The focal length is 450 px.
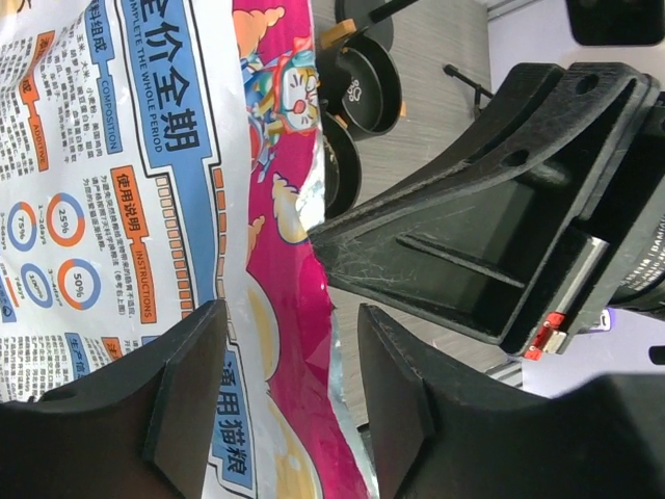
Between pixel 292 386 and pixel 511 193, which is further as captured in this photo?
pixel 511 193

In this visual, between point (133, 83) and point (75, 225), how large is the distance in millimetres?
66

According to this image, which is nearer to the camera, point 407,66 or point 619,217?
point 619,217

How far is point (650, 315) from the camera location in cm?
21.1

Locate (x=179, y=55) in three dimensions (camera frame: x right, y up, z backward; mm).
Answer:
(-55, 70, -157)

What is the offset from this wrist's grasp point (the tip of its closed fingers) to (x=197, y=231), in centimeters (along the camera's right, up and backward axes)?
(-3.4, 2.5, -1.0)

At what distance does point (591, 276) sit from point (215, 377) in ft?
0.422

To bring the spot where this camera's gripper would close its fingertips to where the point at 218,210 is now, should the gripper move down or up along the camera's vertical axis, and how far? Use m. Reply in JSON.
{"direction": "up", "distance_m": 0.032}

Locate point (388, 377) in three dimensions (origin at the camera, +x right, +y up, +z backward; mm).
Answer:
(12, -29, -101)

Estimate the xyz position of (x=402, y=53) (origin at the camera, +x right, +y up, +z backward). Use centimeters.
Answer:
(10.8, 30.7, -71.0)

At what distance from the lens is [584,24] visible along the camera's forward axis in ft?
0.619

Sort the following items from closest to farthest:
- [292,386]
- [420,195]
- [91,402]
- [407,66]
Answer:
1. [91,402]
2. [292,386]
3. [420,195]
4. [407,66]

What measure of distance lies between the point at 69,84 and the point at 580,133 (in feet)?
0.638

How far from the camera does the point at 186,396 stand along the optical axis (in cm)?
9.4

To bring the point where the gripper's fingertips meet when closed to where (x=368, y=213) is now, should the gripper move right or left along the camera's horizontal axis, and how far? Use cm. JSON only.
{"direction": "right", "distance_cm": 2.7}

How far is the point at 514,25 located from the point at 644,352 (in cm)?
65.5

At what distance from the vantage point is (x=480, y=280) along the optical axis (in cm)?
17.1

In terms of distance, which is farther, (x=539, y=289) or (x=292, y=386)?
(x=539, y=289)

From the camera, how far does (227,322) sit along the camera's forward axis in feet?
0.478

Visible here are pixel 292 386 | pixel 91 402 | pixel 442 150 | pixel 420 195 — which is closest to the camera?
pixel 91 402

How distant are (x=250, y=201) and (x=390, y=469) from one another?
89mm

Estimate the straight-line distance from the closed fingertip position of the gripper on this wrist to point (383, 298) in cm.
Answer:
3.3

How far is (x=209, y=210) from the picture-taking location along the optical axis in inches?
6.11

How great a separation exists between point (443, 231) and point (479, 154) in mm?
33

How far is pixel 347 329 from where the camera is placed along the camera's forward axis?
59.6cm

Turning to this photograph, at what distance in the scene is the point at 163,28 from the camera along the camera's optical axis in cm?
16.0

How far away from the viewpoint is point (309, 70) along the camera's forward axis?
14.1 cm
